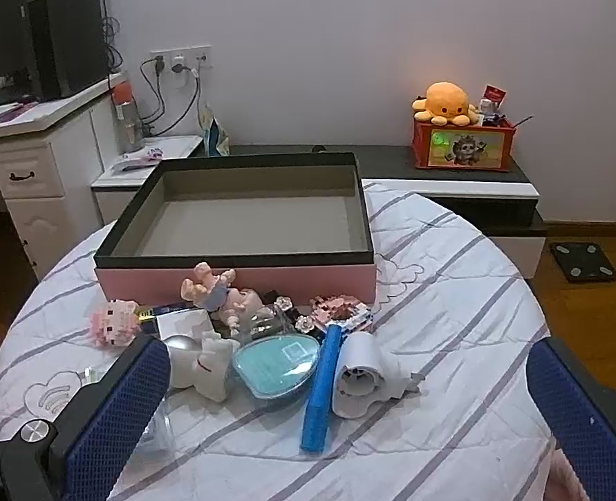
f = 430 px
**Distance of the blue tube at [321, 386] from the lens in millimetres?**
304 mm

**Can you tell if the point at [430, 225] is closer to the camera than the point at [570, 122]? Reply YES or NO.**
YES

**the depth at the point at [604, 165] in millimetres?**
1467 mm

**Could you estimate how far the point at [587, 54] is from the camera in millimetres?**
1228 mm

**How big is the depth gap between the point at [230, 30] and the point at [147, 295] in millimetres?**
934 mm

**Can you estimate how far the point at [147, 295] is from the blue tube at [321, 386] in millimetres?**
209 mm

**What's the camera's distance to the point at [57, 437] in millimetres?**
67 mm

